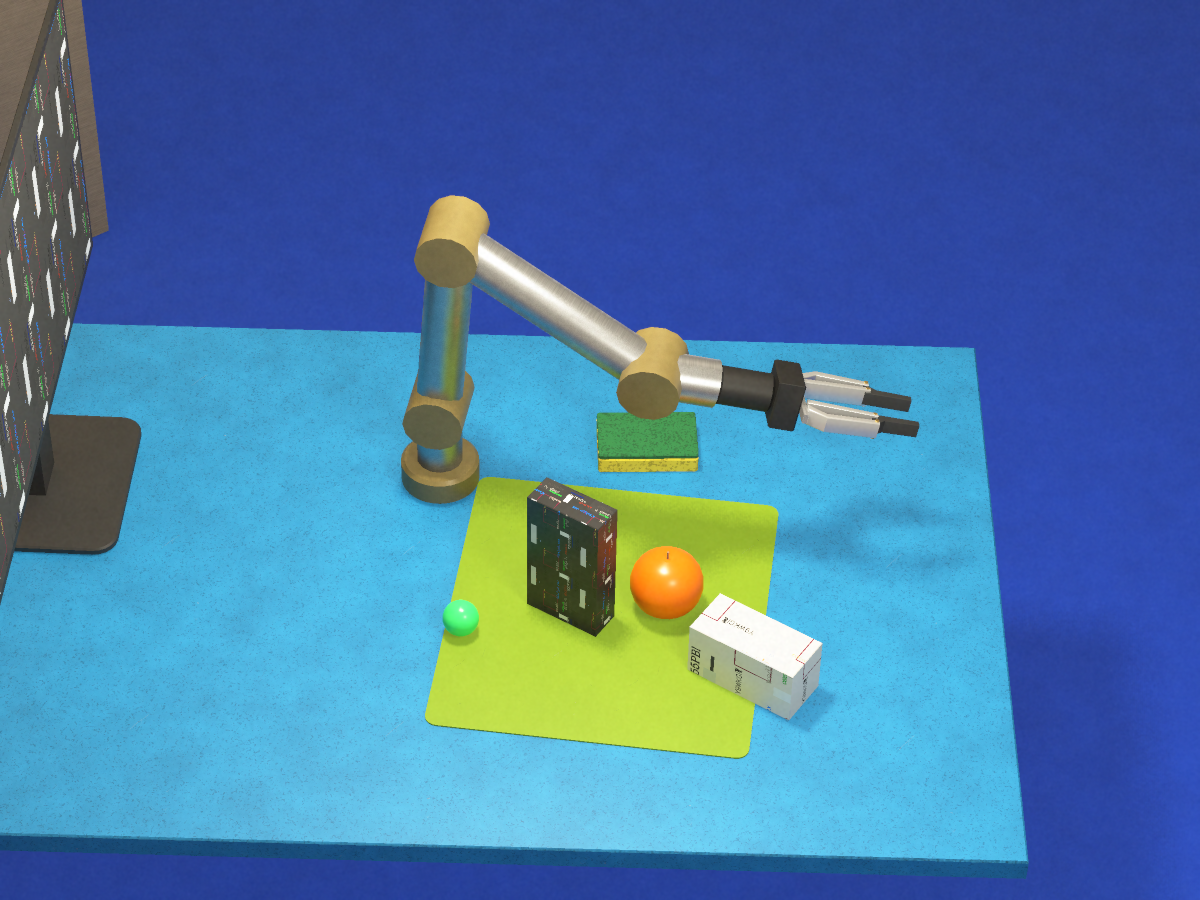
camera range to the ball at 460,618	329 cm
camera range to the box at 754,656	321 cm
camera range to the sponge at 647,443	351 cm
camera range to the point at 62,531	342 cm
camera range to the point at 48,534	341 cm
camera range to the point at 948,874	312 cm
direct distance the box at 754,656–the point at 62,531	80 cm
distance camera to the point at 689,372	325 cm
